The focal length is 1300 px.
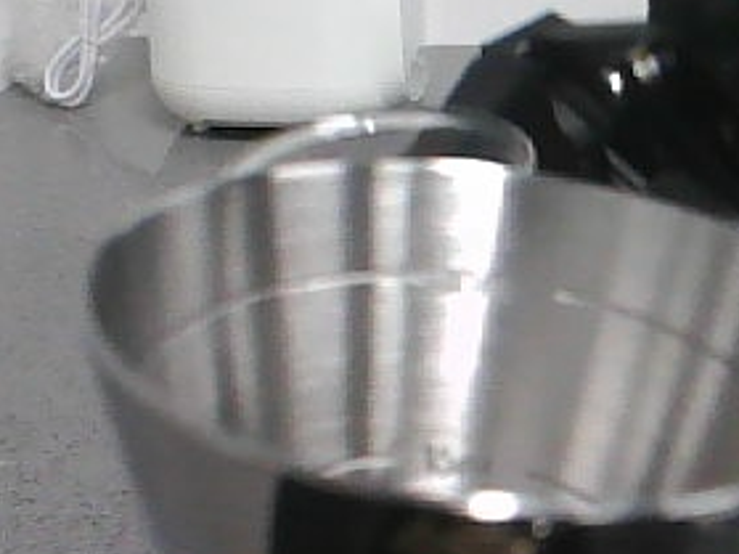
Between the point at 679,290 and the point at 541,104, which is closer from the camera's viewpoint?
the point at 679,290

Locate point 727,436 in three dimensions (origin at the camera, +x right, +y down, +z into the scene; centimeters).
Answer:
(2.5, 1.1, 9.1)

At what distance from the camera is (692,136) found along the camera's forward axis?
0.21m

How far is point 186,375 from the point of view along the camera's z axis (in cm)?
8.6

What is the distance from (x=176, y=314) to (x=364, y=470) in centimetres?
2.2

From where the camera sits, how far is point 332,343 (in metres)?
0.10

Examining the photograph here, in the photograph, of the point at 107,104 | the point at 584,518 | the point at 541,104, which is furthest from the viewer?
the point at 107,104

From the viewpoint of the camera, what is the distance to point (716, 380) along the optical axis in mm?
92

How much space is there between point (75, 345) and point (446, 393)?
576mm

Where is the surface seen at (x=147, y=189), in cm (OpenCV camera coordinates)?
(-14.7, -5.7, 87.5)

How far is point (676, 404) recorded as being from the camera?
94 mm

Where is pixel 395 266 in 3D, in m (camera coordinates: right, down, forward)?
(0.002, -0.001, 0.096)

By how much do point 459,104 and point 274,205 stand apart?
15.2 cm

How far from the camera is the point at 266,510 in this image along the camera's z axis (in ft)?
0.19

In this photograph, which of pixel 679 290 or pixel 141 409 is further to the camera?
pixel 679 290

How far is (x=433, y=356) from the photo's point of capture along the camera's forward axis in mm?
98

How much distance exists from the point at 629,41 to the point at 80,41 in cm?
88.6

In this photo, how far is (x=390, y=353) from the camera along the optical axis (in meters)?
0.10

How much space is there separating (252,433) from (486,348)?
0.02m

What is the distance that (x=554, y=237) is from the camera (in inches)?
3.78

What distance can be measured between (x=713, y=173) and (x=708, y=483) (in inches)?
4.34

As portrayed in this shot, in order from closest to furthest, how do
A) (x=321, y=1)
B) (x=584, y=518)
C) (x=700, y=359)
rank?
(x=584, y=518)
(x=700, y=359)
(x=321, y=1)

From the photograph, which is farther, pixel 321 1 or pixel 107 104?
pixel 107 104
